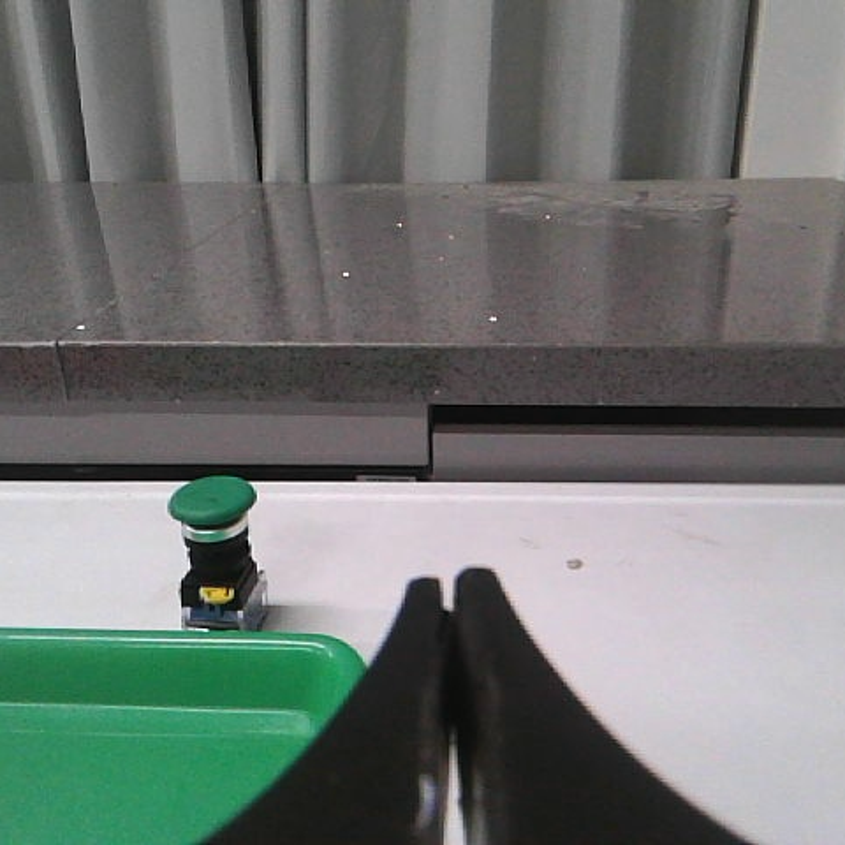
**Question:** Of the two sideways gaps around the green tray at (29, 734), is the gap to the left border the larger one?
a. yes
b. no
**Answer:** b.

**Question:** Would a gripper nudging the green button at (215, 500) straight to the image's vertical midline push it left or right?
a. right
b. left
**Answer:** a.

